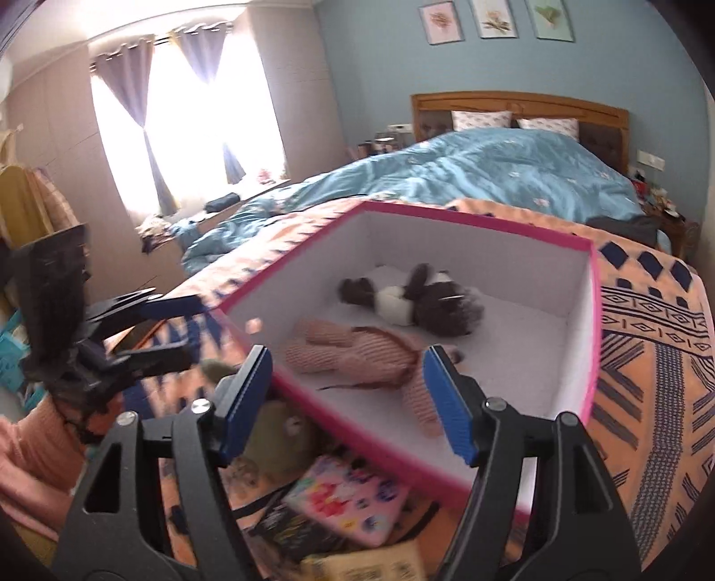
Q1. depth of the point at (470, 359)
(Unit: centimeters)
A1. 24.2 centimeters, roughly.

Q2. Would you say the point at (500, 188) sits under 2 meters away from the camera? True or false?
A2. True

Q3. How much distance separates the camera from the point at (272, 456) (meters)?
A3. Estimated at 0.175 meters.

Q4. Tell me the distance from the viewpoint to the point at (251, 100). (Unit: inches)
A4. 80.2 inches or so.

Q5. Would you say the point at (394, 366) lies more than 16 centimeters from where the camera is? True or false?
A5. True

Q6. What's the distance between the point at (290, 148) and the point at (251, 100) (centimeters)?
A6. Estimated: 63.2 centimeters.

